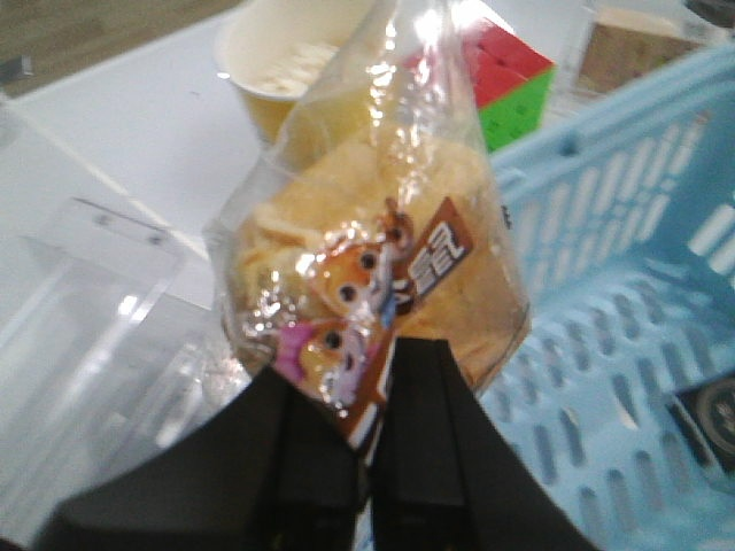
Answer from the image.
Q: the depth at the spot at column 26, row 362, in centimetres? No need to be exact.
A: 45 centimetres.
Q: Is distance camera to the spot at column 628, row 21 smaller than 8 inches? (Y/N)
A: N.
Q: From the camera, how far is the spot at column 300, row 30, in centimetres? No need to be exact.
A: 38 centimetres.
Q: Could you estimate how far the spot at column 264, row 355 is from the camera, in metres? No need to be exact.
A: 0.09 metres.
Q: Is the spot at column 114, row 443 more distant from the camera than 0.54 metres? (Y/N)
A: N.
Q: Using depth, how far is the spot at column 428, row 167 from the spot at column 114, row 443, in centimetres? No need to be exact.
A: 38 centimetres.
